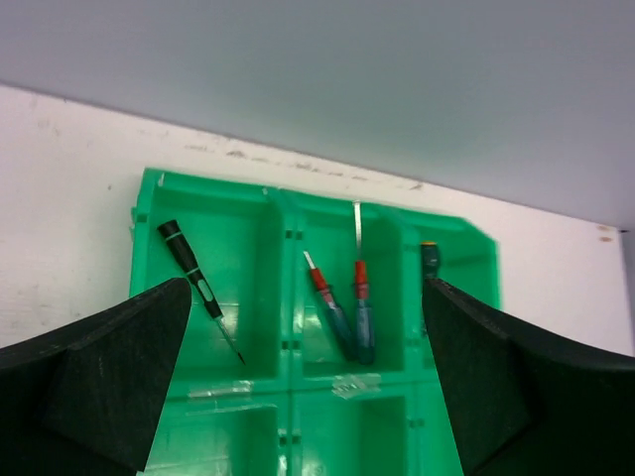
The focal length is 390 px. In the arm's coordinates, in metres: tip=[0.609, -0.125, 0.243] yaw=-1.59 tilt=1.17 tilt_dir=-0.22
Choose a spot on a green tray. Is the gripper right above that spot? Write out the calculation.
Green tray: at (299, 412)
Going straight down, the gripper lands at: (205, 315)
Offset right in the picture ≈ 0.063 m
Offset up in the picture ≈ -0.076 m
Picture right, in the arm's axes = (cos(yaw), sin(yaw)) = (cos(-1.59), sin(-1.59)) = (-0.019, -1.000)
Picture up, in the arm's axes = (-sin(yaw), cos(yaw)) = (1.000, -0.019)
Move = offset right · picture right + offset up · picture up = 0.063 · (-0.019, -1.000) + (-0.076) · (1.000, -0.019) = (-0.077, -0.062) m
New position = tip + move = (0.609, -0.125) + (-0.077, -0.062) = (0.532, -0.187) m
Length of the move = √((-0.077)² + (-0.062)²) = 0.099 m
Lined up (within 0.02 m)? 0.099 ≥ 0.02, so no
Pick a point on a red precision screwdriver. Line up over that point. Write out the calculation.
Red precision screwdriver: at (335, 317)
Going straight down, the gripper lands at: (205, 315)
Offset right in the picture ≈ 0.127 m
Offset up in the picture ≈ -0.001 m
Picture right, in the arm's axes = (cos(yaw), sin(yaw)) = (cos(-1.59), sin(-1.59)) = (-0.019, -1.000)
Picture up, in the arm's axes = (-sin(yaw), cos(yaw)) = (1.000, -0.019)
Move = offset right · picture right + offset up · picture up = 0.127 · (-0.019, -1.000) + (-0.001) · (1.000, -0.019) = (-0.003, -0.127) m
New position = tip + move = (0.609, -0.125) + (-0.003, -0.127) = (0.606, -0.252) m
Length of the move = √((-0.003)² + (-0.127)²) = 0.127 m
Lined up to begin with (within 0.02 m)? 0.127 ≥ 0.02, so no
